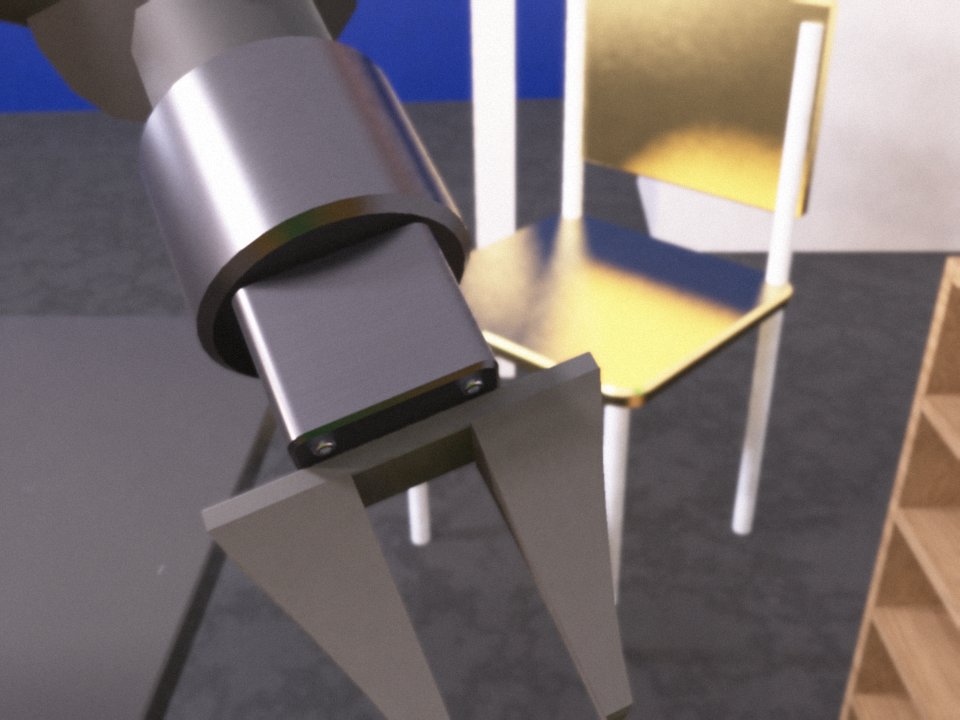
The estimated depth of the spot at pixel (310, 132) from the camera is 231 mm.
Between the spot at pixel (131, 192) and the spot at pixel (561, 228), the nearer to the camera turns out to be the spot at pixel (561, 228).
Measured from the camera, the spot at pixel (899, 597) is 1123 mm away.
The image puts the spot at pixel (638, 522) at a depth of 1718 mm.
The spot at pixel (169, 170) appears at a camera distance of 242 mm.
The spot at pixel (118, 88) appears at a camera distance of 292 mm.
